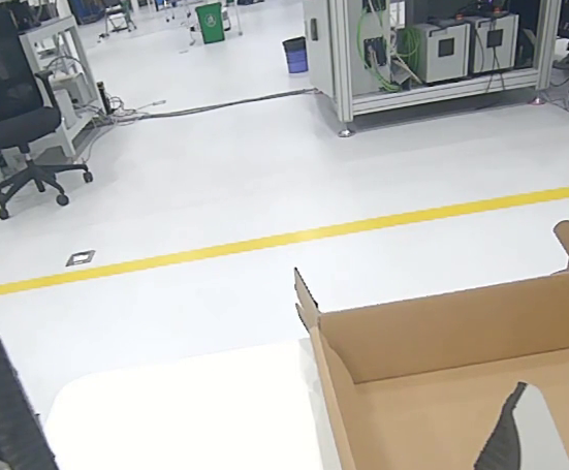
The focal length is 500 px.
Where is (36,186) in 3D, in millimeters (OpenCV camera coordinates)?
(-1654, -335, 3349)

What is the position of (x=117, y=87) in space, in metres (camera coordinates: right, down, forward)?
(-1.628, -1.416, 5.132)

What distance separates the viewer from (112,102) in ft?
14.929

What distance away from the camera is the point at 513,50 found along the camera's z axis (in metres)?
3.253

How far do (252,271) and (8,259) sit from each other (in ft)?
4.465

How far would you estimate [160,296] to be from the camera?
1.960 meters

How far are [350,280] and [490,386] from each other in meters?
1.497

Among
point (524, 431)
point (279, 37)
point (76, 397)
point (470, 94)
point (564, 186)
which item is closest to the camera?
point (524, 431)

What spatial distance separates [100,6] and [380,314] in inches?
300.36

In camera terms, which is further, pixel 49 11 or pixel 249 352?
pixel 49 11

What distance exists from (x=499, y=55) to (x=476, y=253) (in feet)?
5.903

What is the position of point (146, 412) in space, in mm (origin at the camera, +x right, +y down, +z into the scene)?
(-125, 157, 421)

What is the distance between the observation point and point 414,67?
328.8 cm

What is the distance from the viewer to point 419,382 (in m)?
0.408

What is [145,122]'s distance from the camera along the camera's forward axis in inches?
164.38

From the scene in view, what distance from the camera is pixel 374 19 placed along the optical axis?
10.258 feet

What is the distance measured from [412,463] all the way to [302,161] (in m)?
2.662

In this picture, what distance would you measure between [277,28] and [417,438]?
6.182 metres

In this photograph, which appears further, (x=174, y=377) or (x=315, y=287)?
(x=315, y=287)

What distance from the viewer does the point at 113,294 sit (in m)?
2.023

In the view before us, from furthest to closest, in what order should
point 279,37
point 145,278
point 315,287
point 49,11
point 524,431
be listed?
point 279,37 → point 49,11 → point 145,278 → point 315,287 → point 524,431

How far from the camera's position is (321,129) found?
333.0 centimetres
